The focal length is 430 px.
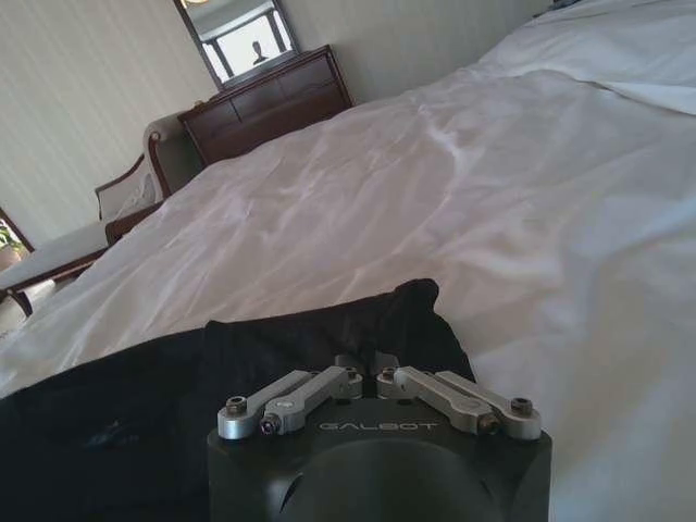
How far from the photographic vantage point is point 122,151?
349.2 cm

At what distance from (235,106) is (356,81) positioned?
94.2 centimetres

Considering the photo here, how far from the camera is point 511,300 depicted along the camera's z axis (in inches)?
12.37

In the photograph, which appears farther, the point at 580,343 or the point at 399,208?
the point at 399,208

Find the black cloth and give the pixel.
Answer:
(141, 413)

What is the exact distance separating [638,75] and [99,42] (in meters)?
3.675

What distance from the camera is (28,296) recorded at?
3505 millimetres

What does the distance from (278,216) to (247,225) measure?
0.063 m

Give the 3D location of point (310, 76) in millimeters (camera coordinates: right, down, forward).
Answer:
(-216, -1230, 2767)

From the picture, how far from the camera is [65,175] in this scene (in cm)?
359.4

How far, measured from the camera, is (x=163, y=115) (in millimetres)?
3343

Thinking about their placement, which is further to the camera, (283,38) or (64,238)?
(64,238)

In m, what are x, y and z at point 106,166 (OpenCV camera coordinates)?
(-1.993, -0.828, 3.553)

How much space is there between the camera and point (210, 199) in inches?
42.65

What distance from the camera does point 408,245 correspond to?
0.460 m

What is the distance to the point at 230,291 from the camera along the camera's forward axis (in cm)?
51.9

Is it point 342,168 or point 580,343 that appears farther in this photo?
point 342,168

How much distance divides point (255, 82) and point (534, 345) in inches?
114.28
